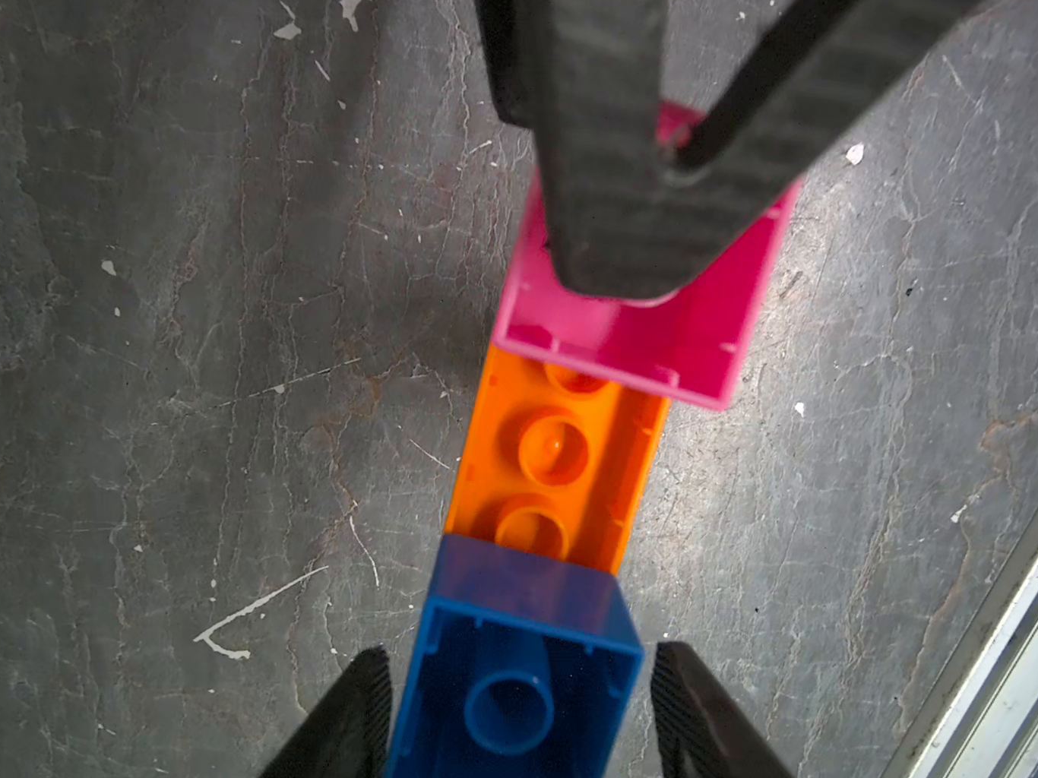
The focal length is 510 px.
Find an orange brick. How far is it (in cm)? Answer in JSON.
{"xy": [561, 430], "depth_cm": 9.0}
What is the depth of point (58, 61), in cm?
19.0
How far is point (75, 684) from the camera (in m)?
0.232
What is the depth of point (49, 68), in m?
0.190
